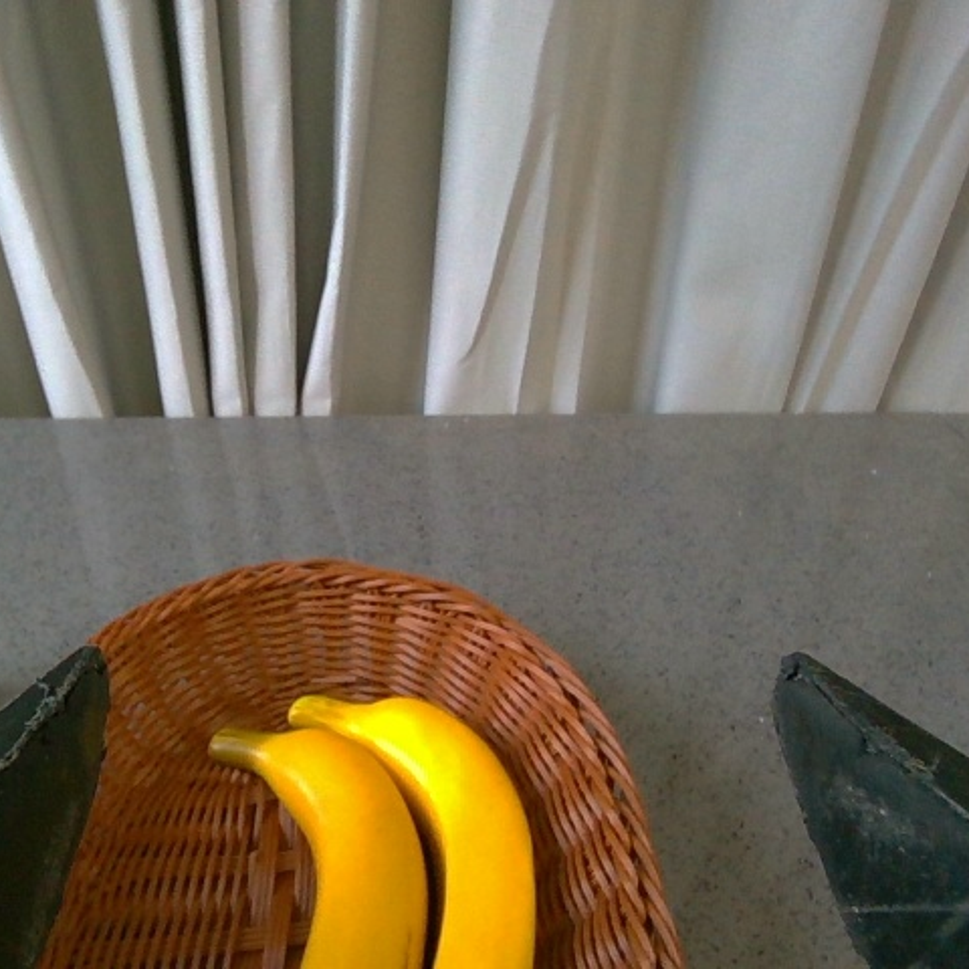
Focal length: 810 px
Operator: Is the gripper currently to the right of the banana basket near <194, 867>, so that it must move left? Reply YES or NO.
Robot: YES
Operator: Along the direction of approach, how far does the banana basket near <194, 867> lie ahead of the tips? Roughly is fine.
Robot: Something like 13 centimetres.
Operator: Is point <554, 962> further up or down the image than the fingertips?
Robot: Point <554, 962> is further down in the image.
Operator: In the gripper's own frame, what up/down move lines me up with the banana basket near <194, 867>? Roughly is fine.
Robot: Move the gripper 22 centimetres down.
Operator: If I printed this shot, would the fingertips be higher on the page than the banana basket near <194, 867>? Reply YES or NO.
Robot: YES.
